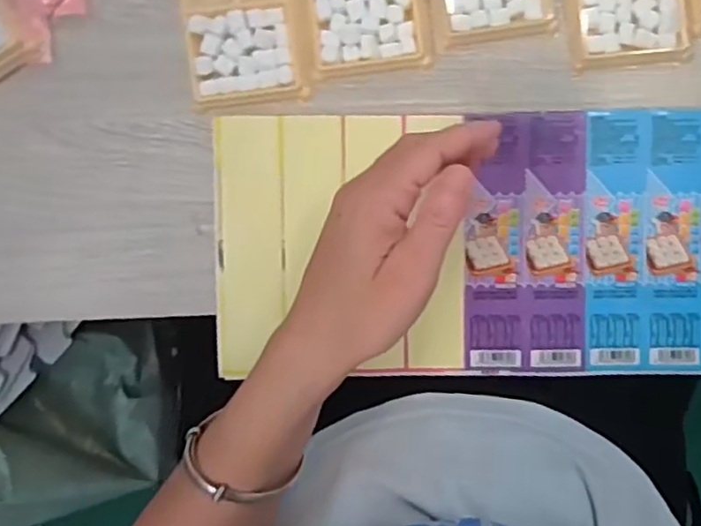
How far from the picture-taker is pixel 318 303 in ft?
0.99

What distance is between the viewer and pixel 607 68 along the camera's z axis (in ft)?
1.23

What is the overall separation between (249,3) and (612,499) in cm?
38.7

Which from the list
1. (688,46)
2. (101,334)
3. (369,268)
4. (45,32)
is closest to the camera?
(369,268)

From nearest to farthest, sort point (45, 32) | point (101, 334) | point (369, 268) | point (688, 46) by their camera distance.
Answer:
1. point (369, 268)
2. point (688, 46)
3. point (45, 32)
4. point (101, 334)

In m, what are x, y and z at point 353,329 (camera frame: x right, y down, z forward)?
(0.004, 0.028, 0.288)

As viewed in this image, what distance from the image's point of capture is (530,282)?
40.6cm

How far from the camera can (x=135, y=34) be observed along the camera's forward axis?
0.43 m

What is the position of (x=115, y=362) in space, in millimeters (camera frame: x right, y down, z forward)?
(-340, 139, 1039)

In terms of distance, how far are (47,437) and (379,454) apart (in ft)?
2.86

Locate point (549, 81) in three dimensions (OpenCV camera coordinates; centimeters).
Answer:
(13.2, -12.0, 38.4)

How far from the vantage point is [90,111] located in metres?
0.43

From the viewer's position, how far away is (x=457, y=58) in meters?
0.39

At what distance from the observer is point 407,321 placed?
0.29 m

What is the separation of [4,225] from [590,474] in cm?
41.0

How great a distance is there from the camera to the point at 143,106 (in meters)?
0.43

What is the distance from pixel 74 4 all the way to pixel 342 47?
0.18m

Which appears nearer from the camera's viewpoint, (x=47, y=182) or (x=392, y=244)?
(x=392, y=244)

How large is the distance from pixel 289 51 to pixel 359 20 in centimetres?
5.0

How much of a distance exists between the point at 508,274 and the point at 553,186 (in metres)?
0.07

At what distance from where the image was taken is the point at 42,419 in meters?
1.10

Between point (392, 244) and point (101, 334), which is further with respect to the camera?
point (101, 334)

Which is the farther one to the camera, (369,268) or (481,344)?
(481,344)
